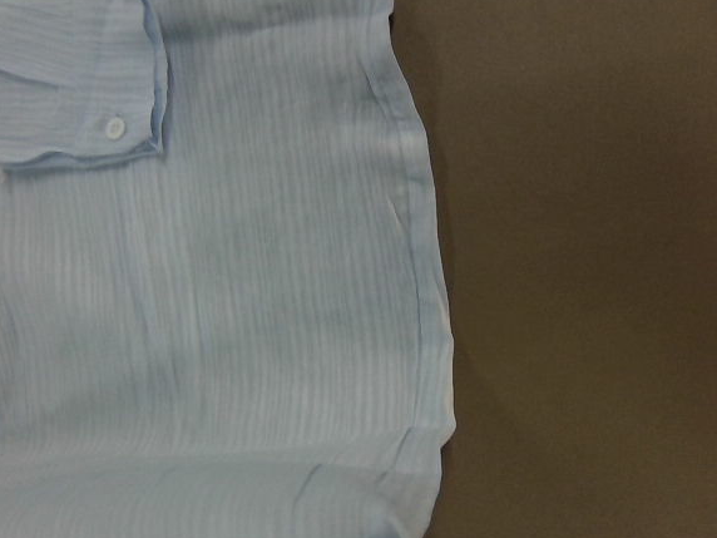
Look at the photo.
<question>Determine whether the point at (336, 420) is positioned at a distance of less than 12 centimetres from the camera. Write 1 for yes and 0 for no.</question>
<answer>0</answer>
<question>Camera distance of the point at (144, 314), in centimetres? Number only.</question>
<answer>31.4</answer>
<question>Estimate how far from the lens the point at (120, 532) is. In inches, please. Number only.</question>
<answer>8.6</answer>
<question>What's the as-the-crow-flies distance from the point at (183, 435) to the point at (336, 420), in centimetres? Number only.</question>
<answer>8.6</answer>
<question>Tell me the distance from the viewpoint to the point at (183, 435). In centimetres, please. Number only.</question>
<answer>31.0</answer>
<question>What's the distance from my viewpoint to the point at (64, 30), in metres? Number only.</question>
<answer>0.317</answer>
